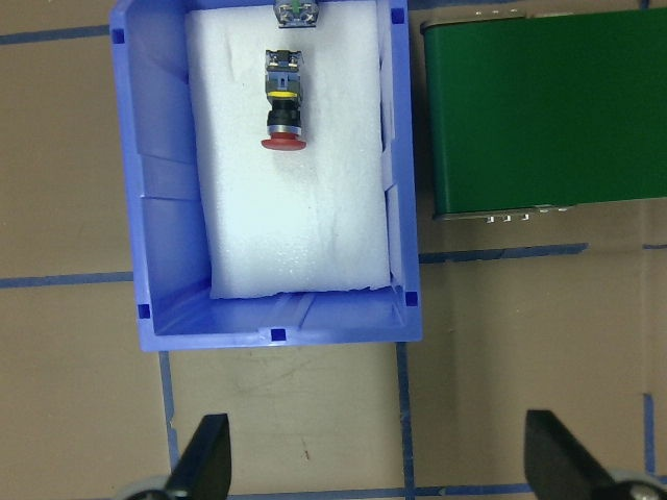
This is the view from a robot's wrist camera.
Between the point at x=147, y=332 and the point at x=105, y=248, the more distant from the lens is the point at x=105, y=248.
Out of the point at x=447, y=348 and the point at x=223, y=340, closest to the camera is the point at x=223, y=340.
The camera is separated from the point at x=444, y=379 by 48.1 centimetres.
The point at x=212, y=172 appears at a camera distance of 43.9 centimetres.
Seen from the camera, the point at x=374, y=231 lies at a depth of 43.9 centimetres.
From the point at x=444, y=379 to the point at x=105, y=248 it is 36.3 centimetres.
